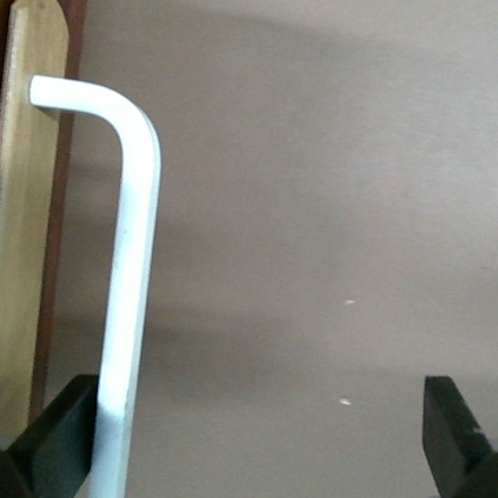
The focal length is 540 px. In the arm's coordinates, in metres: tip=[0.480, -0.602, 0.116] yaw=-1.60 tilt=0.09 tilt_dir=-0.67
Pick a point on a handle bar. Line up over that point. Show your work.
Handle bar: pixel (130, 277)
Going straight down, the gripper lands at: (268, 313)
Offset right in the image ~ -0.031 m
Offset up in the image ~ 0.045 m
Image right, in the arm's axes = (cos(yaw), sin(yaw)) = (cos(-1.60), sin(-1.60)) = (-0.029, -1.000)
Image up, in the arm's axes = (-sin(yaw), cos(yaw)) = (1.000, -0.029)
Move = offset right * image right + offset up * image up = -0.031 * (-0.029, -1.000) + 0.045 * (1.000, -0.029) = (0.046, 0.030) m
Goal = tip + move = (0.480, -0.602) + (0.046, 0.030) = (0.526, -0.572) m
Distance to move = sqrt(0.046**2 + 0.030**2) = 0.055 m
Lined up before the move (within 0.02 m)? 0.055 >= 0.02, so no
